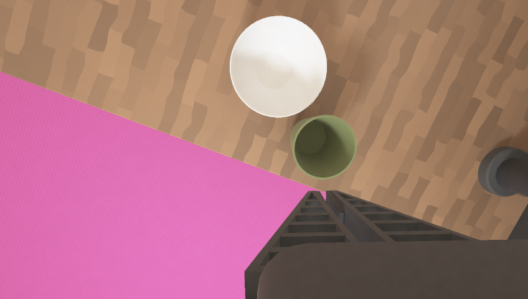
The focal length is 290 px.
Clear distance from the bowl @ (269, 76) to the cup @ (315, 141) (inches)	0.6 inches
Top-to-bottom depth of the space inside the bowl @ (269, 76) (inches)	2.5 inches
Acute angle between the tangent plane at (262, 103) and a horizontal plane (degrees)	55°
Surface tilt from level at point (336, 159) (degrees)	82°
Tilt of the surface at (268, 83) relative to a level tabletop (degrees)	0°
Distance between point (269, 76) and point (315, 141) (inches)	5.2 inches
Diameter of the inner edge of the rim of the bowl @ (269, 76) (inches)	5.3 inches
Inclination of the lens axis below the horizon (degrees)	78°
